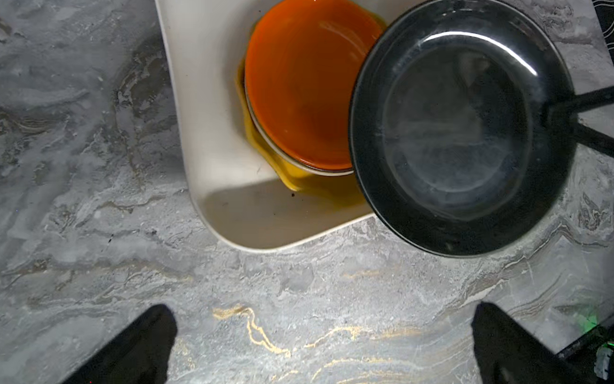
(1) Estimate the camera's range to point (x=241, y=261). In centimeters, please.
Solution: 28.2 cm.
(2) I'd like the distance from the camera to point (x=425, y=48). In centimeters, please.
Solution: 19.1 cm.
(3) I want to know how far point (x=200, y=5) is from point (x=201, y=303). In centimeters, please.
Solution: 24.5 cm.
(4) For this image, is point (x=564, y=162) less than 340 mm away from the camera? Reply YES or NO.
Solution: YES.
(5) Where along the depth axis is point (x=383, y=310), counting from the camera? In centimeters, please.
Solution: 31.8 cm.
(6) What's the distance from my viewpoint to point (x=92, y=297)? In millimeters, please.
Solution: 250 mm.
